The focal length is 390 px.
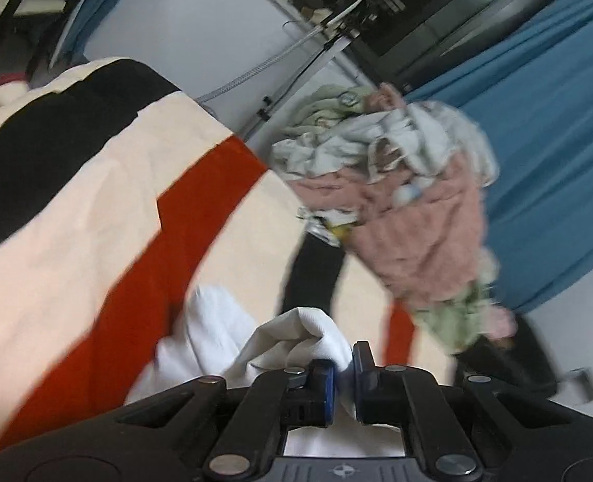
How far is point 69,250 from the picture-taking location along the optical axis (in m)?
0.275

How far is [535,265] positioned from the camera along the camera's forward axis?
1.832 meters

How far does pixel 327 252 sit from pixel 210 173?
0.235m

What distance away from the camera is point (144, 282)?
1.034 feet

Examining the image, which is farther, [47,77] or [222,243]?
[47,77]

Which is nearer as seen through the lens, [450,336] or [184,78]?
[450,336]

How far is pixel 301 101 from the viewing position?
58.61 inches

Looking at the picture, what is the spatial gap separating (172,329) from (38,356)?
0.394 feet

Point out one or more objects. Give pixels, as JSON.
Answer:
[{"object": "white garment", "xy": [258, 339]}]

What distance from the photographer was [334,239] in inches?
26.33

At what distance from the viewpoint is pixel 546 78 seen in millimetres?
1351

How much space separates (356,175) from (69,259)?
1062 millimetres

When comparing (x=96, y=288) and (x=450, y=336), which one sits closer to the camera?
(x=96, y=288)

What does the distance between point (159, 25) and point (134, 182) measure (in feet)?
4.890

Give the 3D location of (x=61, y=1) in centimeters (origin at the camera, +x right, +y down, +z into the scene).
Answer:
(-86.9, -85.0, 98.5)

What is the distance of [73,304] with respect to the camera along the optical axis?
0.252m

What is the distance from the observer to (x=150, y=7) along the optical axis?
143.0 cm

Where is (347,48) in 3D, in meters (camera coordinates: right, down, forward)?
(0.206, -0.852, 1.550)
